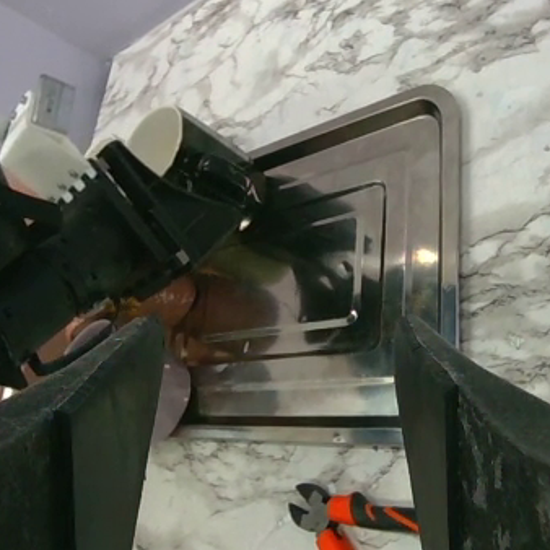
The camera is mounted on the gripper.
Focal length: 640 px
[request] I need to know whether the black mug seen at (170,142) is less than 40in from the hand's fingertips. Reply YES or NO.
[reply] YES
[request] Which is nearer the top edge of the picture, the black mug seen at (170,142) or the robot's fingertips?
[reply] the black mug seen at (170,142)
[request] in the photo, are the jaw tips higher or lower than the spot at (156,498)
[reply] higher
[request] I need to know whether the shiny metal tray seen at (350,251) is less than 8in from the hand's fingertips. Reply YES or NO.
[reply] NO
